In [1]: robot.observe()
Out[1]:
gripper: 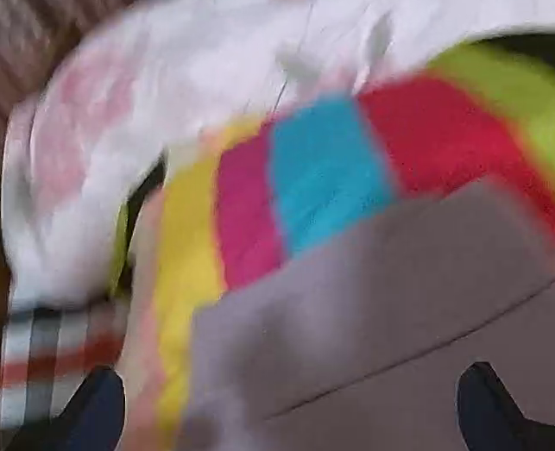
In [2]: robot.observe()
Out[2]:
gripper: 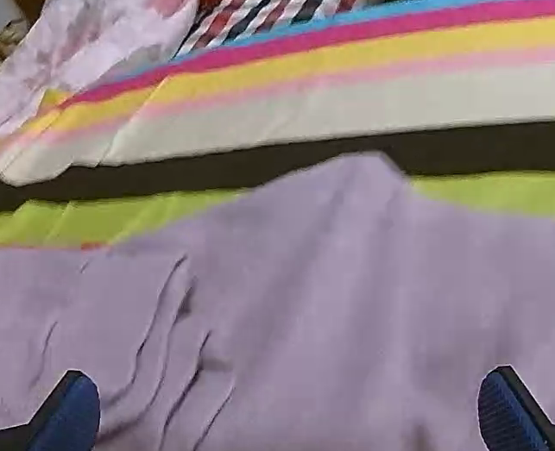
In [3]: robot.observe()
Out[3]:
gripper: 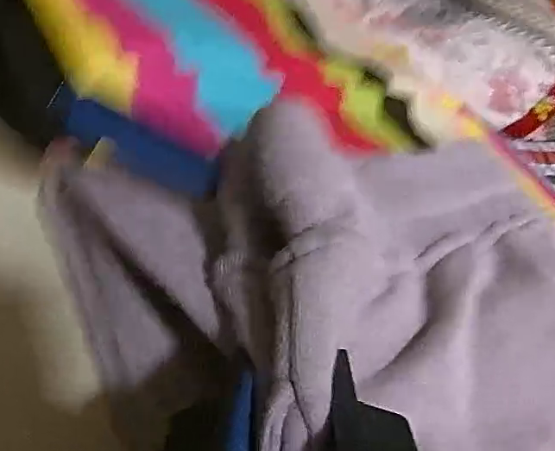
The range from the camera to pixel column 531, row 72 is 116 cm.
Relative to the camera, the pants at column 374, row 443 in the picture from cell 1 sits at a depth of 18 cm.
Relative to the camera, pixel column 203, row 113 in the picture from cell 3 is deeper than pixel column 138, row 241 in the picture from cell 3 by 16 cm.
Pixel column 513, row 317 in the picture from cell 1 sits 19 cm from the camera.
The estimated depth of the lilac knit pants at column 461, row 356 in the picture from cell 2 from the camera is 15 cm.
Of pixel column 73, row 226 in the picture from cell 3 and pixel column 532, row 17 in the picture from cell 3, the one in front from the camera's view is pixel column 73, row 226 in the picture from cell 3.
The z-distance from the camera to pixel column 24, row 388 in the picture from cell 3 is 15 cm.
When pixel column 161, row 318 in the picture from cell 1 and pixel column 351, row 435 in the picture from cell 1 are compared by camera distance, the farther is pixel column 161, row 318 in the picture from cell 1.
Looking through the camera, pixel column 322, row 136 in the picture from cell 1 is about 33 cm away.
